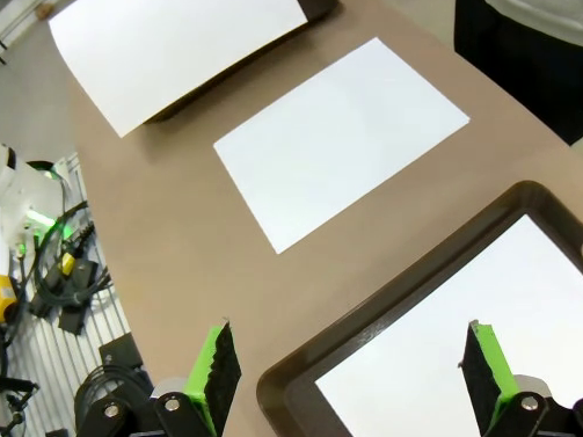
(1) Can you estimate how long the paper @ x=358, y=122 is?
Solution: about 29.7 centimetres
(2) If you stretched a string from the sheet @ x=399, y=392 straight to the paper @ x=358, y=122, how long would it be?
Solution: about 34.3 centimetres
